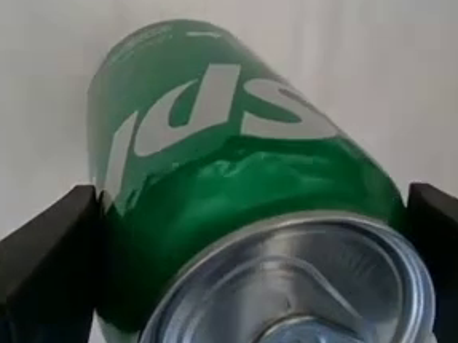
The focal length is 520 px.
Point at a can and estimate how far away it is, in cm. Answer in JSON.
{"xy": [265, 305], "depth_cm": 8.0}
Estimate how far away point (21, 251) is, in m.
0.075
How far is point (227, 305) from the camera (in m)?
0.078
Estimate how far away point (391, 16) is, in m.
0.237
